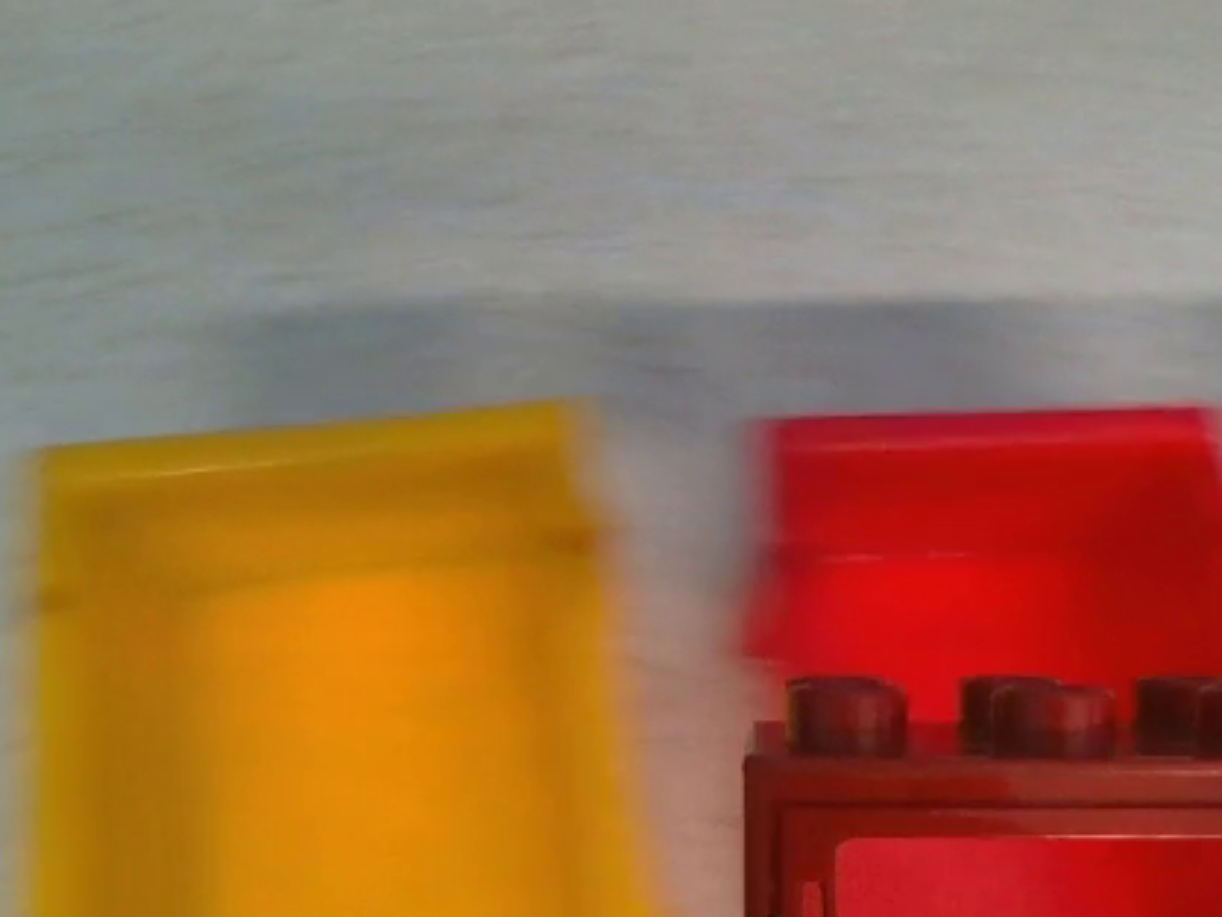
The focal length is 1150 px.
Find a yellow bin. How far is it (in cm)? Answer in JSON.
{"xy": [326, 824], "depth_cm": 29.7}
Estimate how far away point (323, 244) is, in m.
0.352
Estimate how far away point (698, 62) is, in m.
0.390
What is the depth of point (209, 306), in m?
0.341
